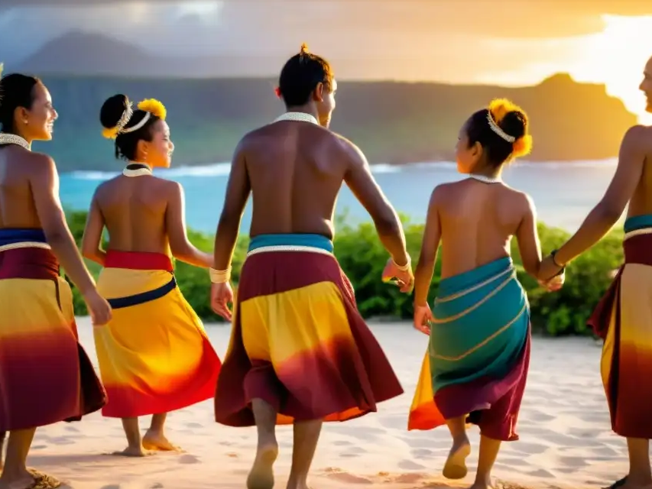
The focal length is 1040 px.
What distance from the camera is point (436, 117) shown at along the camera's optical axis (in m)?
19.7

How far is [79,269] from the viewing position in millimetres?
4117

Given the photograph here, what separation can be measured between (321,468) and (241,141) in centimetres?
169

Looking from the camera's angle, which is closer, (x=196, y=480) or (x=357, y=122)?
(x=196, y=480)

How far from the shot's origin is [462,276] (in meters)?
4.27

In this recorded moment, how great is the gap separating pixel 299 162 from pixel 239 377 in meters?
0.89

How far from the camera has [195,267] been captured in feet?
35.5

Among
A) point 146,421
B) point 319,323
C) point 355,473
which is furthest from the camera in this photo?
point 146,421

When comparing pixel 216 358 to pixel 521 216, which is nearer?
pixel 521 216

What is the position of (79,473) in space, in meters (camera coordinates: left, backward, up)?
(1.10, -4.63, -1.02)

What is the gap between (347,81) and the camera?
19.5m

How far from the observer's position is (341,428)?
6016mm

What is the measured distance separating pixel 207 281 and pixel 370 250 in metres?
1.71

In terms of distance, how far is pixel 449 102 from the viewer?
1957cm

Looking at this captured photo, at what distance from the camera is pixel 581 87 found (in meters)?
18.7

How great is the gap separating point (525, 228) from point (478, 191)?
25cm

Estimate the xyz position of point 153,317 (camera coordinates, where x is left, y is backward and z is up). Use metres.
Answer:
(0.83, -5.02, -0.35)

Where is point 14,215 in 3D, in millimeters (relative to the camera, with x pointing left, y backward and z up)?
(1272, -4261, 117)

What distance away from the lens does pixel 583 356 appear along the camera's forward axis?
8280mm

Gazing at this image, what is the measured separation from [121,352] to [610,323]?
2275mm

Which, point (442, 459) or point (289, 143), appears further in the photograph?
point (442, 459)

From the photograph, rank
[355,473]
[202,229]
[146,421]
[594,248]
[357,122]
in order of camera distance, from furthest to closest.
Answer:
[357,122] → [202,229] → [594,248] → [146,421] → [355,473]

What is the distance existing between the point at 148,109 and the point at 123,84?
14382mm
